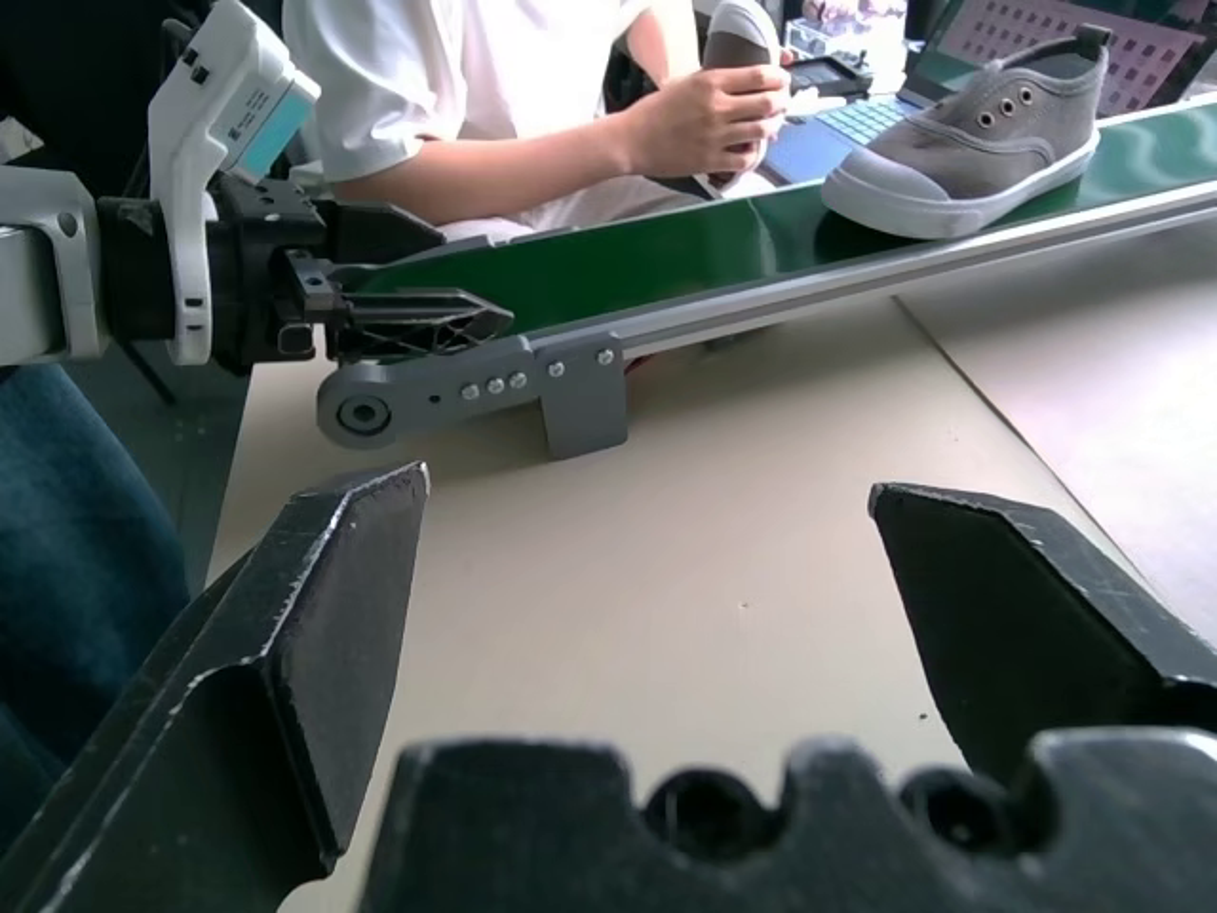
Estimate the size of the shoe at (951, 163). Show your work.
Physical size ≈ 13.0 cm
Opposite edges: (845, 218), (1104, 85)
Size in the image = sqrt((1104 - 845)^2 + (218 - 85)^2) = 291 px
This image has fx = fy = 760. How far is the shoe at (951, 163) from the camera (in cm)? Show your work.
Distance = focal length * physical size / size in the image = 760 * 13.0 / 291 = 34.0 cm
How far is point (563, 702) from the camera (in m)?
0.25
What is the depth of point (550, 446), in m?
0.33
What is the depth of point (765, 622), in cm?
27.3
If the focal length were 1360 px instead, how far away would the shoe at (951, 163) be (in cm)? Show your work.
Distance = focal length * physical size / size in the image = 1360 * 13.0 / 291 = 60.8 cm
